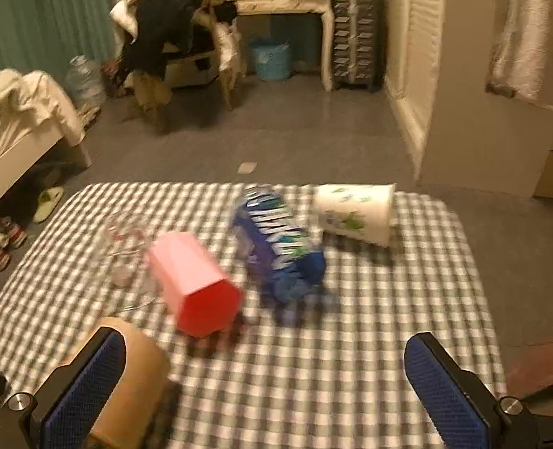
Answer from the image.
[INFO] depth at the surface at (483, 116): 105.3 centimeters
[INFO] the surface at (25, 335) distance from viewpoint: 28.4 centimeters
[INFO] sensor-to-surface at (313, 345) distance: 28.5 centimeters
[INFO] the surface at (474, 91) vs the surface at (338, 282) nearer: The surface at (338, 282)
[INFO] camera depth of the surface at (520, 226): 111.4 centimeters
